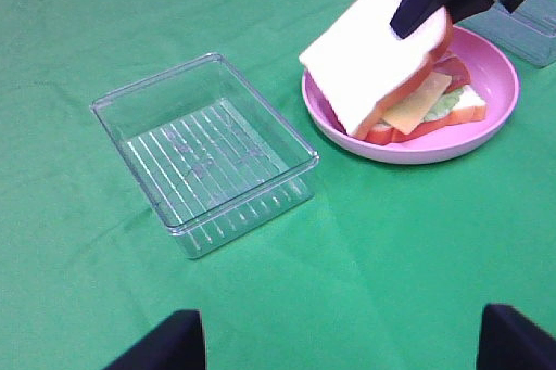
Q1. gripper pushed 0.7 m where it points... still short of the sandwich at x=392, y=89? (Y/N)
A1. N

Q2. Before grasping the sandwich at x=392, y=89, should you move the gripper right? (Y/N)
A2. Y

